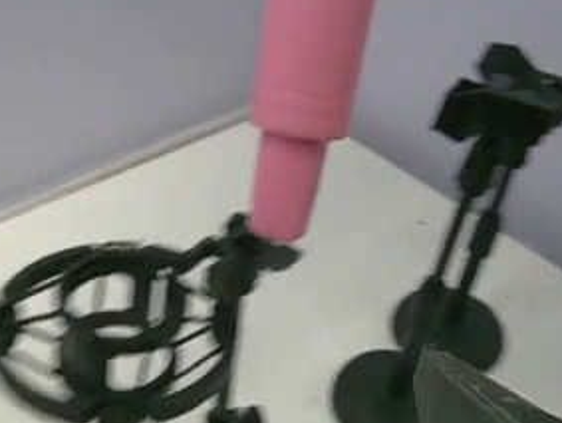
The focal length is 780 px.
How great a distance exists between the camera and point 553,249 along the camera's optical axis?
2.984 ft

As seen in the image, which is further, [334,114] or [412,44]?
[412,44]

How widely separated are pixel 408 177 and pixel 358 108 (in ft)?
0.415

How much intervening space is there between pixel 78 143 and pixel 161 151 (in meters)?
0.113

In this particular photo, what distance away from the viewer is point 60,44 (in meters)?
0.788

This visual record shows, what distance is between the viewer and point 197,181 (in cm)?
90.8

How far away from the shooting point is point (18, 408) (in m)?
0.628

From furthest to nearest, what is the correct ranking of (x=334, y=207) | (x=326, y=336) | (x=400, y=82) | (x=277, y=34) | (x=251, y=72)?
1. (x=251, y=72)
2. (x=400, y=82)
3. (x=334, y=207)
4. (x=326, y=336)
5. (x=277, y=34)

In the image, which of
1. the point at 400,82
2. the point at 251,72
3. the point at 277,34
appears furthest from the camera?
the point at 251,72

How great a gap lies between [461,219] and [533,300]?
303mm

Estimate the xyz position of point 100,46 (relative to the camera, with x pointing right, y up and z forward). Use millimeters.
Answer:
(-192, 174, 827)

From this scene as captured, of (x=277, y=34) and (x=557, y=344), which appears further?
(x=557, y=344)

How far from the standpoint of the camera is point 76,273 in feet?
0.993

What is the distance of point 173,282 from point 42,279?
0.052 meters

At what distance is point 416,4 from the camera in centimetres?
91.9

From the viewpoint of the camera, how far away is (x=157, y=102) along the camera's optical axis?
0.932 metres

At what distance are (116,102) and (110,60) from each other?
0.174 ft

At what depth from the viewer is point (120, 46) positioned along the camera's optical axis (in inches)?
33.39

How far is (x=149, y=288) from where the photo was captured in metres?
0.305

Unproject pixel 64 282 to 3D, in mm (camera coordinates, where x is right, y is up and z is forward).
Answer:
(-85, -28, 299)

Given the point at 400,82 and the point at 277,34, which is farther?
the point at 400,82

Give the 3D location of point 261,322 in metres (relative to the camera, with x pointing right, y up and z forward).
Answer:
(-0.020, -0.107, 0.742)

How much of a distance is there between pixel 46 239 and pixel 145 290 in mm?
529
